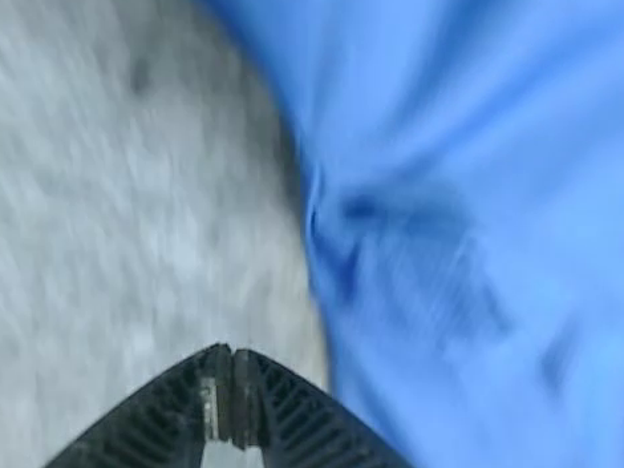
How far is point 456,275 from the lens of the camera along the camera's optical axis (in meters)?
0.147

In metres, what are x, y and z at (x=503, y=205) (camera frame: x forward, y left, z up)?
(0.144, -0.046, 0.007)

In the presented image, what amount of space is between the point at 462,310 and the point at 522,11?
0.070 meters

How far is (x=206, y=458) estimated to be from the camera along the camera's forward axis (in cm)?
16.0

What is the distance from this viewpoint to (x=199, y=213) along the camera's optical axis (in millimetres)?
144

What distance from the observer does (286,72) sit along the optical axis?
13.4 cm

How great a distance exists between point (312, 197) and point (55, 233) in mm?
63

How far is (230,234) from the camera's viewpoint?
0.145 meters

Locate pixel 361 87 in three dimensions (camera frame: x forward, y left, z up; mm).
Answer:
(135, -11, 33)

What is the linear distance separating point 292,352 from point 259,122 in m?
0.058

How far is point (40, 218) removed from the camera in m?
0.144

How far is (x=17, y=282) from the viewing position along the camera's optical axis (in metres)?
0.148

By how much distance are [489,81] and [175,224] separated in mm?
79

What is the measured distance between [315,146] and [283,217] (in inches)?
0.73

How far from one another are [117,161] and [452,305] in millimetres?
88

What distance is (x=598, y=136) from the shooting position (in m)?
0.141

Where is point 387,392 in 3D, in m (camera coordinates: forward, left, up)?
(0.145, -0.018, -0.039)

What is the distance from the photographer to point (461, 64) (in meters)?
0.135
